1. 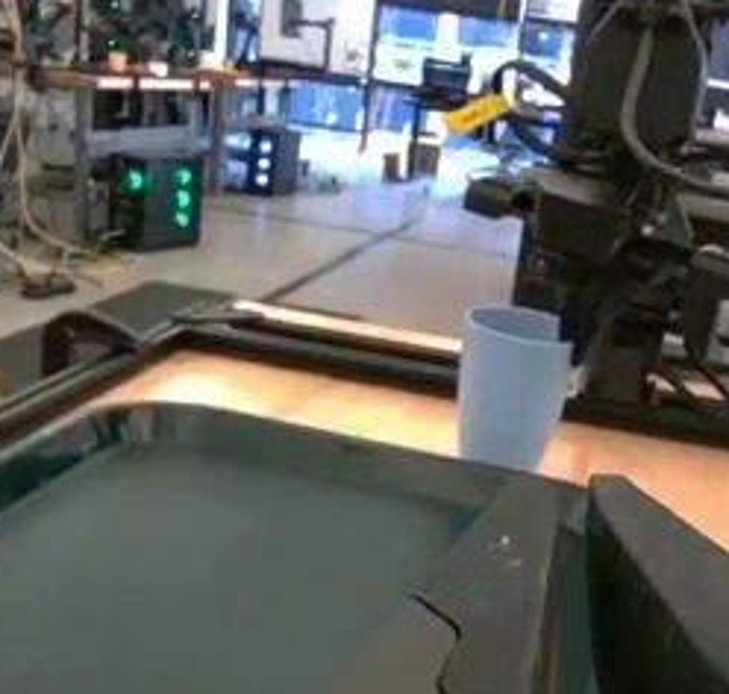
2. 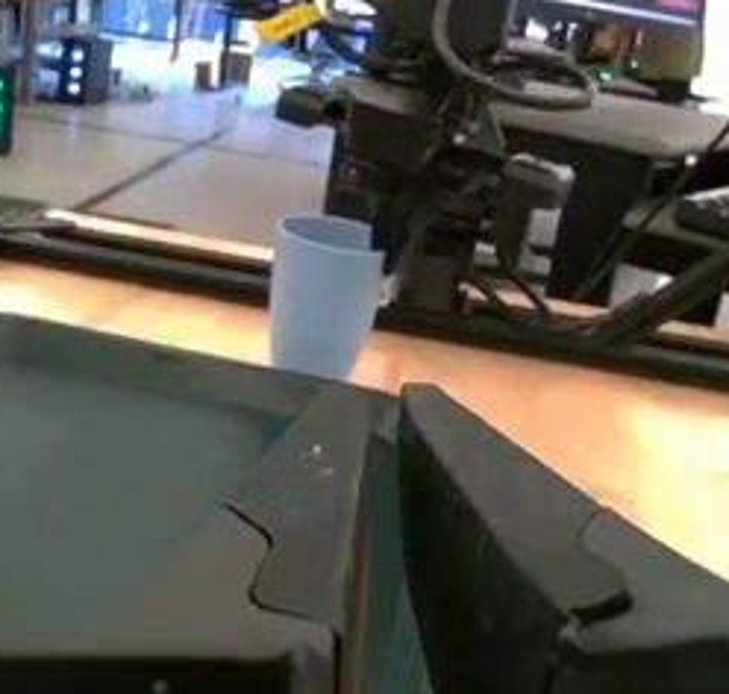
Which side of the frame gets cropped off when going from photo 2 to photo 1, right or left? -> Right.
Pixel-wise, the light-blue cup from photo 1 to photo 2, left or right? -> Left.
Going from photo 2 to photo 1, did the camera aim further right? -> No.
